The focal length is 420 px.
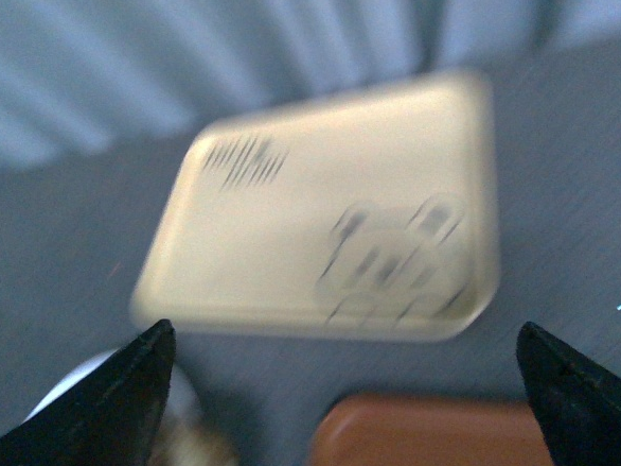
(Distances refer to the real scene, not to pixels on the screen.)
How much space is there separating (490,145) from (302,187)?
0.147 meters

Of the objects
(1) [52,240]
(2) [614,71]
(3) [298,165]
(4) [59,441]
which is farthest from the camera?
(1) [52,240]

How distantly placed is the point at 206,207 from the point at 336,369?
201 millimetres

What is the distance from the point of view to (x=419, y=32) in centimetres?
36.8

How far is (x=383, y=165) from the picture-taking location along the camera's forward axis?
12.89 inches

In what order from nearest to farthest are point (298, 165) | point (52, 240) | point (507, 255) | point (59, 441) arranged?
1. point (59, 441)
2. point (507, 255)
3. point (298, 165)
4. point (52, 240)

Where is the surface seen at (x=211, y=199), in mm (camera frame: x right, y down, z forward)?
(-93, -32, 397)

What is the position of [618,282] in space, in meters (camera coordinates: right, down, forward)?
(0.170, 0.027, 0.229)

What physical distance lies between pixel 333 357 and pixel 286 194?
144mm

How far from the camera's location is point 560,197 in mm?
263

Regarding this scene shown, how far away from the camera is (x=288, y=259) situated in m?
0.323

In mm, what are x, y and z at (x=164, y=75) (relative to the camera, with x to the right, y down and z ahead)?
(-164, -177, 477)

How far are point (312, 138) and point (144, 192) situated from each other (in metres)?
0.198

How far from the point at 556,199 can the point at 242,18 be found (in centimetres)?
31.5

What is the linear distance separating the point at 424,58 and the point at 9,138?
58.0 centimetres

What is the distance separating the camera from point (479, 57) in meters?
0.339

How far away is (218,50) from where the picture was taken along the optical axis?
43.9 centimetres

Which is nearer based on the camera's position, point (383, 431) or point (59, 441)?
point (59, 441)

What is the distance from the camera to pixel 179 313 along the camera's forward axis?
1.149ft

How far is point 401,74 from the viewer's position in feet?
1.209

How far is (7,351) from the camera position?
43.9cm

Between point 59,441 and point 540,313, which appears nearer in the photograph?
point 59,441

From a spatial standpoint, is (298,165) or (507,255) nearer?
(507,255)
